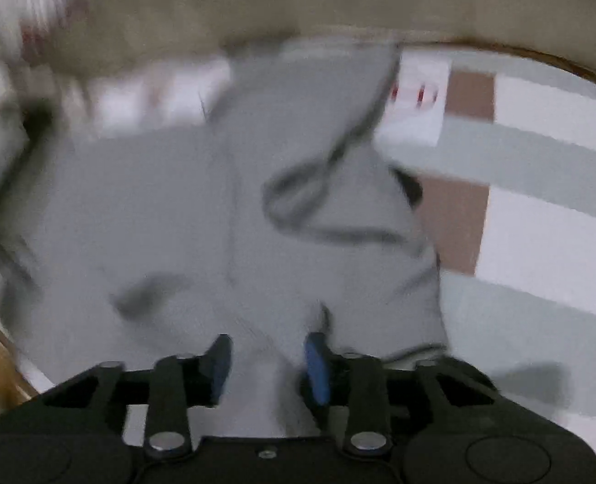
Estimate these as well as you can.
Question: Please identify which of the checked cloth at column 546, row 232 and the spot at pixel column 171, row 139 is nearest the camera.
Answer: the checked cloth at column 546, row 232

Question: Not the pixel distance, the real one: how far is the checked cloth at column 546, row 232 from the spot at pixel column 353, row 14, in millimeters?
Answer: 297 millimeters

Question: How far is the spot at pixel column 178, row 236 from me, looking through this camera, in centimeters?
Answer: 30.4 centimeters

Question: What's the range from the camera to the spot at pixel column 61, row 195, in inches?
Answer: 18.5 inches

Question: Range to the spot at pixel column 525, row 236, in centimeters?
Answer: 19.3 centimeters

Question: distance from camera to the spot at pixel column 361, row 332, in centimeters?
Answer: 21.0 centimeters

